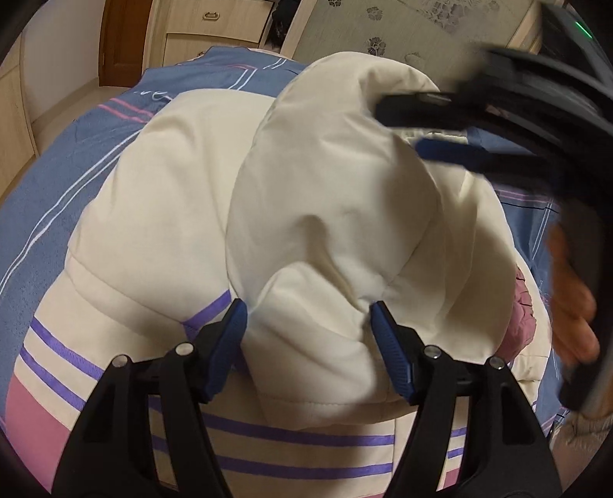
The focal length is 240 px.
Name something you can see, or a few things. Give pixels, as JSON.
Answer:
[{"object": "blue bedsheet", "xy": [55, 199]}]

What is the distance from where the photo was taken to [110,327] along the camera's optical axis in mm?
80

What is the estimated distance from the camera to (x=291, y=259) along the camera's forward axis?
110mm

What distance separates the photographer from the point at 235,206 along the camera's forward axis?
129mm

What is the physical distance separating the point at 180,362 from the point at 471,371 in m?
0.101

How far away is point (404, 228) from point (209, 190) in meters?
0.113

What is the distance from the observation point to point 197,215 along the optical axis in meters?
0.126

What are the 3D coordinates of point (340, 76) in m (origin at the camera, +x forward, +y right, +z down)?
(0.097, 0.017, -0.088)

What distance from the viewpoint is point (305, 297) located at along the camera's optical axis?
100 mm

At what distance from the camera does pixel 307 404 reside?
9.2 centimetres

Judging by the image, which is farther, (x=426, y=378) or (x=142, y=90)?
(x=142, y=90)

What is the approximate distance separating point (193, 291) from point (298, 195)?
70 mm

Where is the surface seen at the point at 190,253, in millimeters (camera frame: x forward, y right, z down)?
(117, -62, 2)

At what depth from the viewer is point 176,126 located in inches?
5.37

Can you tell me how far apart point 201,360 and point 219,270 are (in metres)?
0.061

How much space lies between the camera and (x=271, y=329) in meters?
0.098

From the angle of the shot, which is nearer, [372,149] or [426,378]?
[426,378]

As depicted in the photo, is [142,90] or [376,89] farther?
[142,90]
